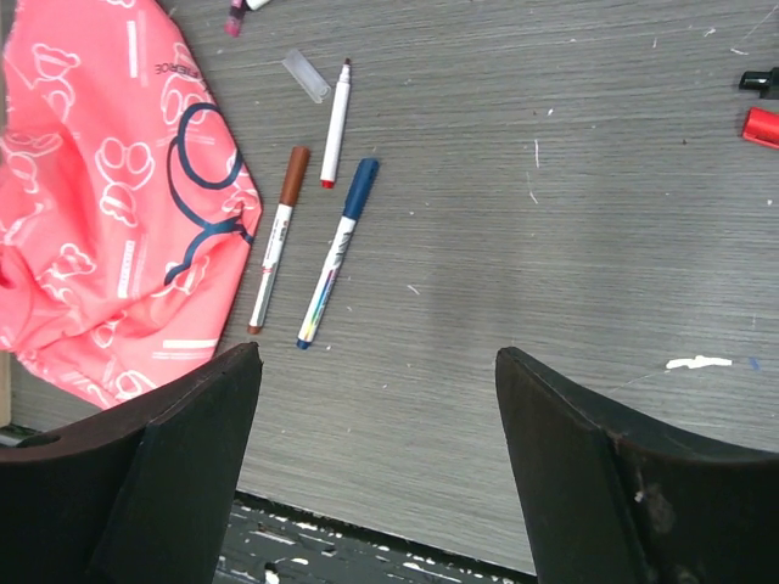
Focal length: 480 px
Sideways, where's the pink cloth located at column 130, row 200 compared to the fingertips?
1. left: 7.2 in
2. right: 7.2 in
1.

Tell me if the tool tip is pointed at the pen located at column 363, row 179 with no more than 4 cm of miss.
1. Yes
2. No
2.

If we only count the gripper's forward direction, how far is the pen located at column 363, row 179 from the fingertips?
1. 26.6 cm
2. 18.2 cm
2.

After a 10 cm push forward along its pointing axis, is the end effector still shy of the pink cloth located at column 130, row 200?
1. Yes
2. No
1.

